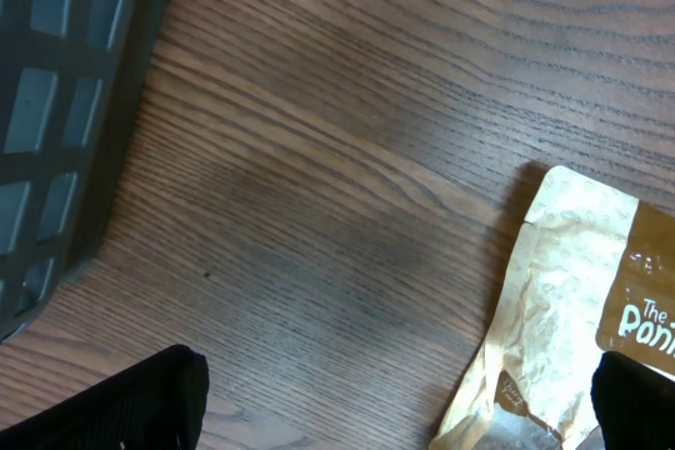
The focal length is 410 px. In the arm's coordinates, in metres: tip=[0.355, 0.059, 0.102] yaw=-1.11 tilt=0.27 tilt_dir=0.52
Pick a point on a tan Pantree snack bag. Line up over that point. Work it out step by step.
Tan Pantree snack bag: pixel (625, 283)
Where the gripper would land: (397, 251)
Offset right in the image: about 0.098 m
Offset up in the image: about -0.003 m
Image right, in the arm's axes = (cos(yaw), sin(yaw)) = (cos(-1.11), sin(-1.11)) = (0.445, -0.896)
Image up, in the arm's axes = (-sin(yaw), cos(yaw)) = (0.896, 0.445)
Move = offset right * image right + offset up * image up = 0.098 * (0.445, -0.896) + (-0.003) * (0.896, 0.445) = (0.041, -0.089) m
Target = tip + move = (0.355, 0.059) + (0.041, -0.089) = (0.396, -0.030) m
Length of the move = sqrt(0.041^2 + (-0.089)^2) = 0.098 m
Already lined up (within 0.02 m)? 0.098 >= 0.02, so no
